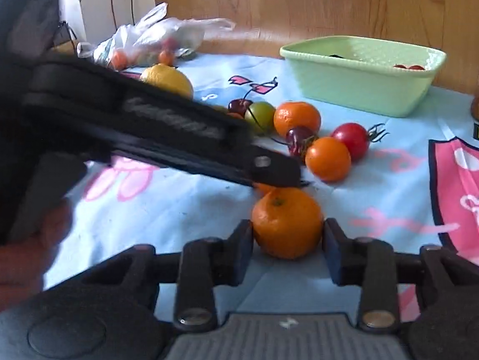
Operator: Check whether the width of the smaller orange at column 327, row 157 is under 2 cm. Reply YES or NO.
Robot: NO
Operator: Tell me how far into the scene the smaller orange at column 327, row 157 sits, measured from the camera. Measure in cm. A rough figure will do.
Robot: 20 cm
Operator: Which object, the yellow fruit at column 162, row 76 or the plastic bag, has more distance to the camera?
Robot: the plastic bag
